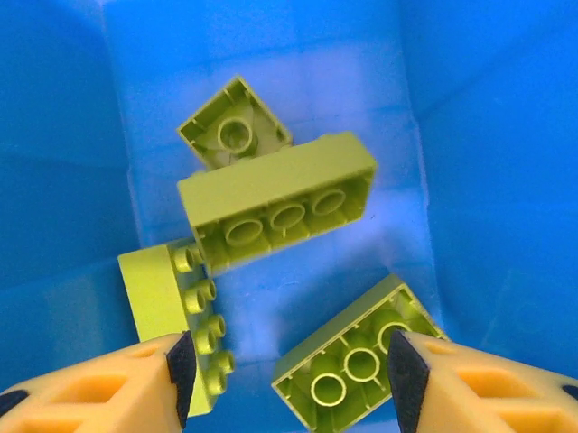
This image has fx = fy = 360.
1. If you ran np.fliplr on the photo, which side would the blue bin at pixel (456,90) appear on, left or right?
left
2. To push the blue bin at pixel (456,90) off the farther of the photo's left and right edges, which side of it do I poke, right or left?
right
